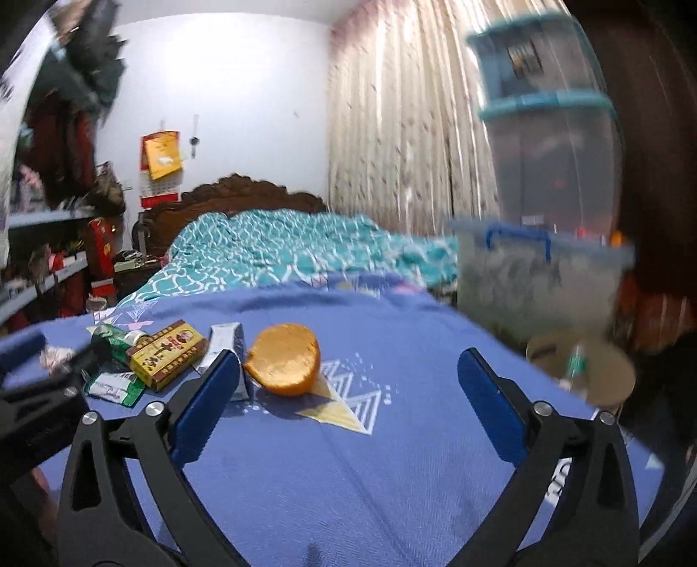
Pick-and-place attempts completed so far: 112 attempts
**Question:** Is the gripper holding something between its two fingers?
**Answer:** No, there is nothing held between the gripper's fingers.

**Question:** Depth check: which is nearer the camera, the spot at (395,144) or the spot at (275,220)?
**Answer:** The spot at (395,144).

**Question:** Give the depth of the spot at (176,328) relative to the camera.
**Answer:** 0.32m.

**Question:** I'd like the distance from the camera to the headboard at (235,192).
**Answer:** 2.15m.

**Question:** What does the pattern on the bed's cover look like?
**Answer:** White wavy lines on teal

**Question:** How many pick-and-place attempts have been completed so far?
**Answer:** 112 attempts

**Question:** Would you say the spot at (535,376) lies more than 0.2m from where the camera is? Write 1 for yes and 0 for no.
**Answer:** 1

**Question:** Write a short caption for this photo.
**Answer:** A gripper reaches over a blue cloth holding a few small items, with a bed and stacked plastic bins in the background.

